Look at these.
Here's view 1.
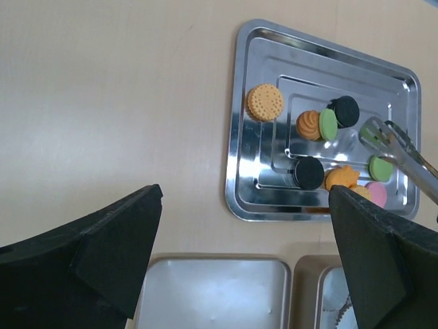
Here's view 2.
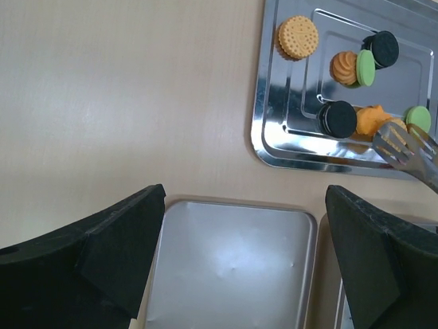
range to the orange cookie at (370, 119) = 398 mm.
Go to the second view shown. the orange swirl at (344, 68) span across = 31 mm.
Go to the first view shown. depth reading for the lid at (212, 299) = 362 mm.
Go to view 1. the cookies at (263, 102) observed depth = 395 mm.
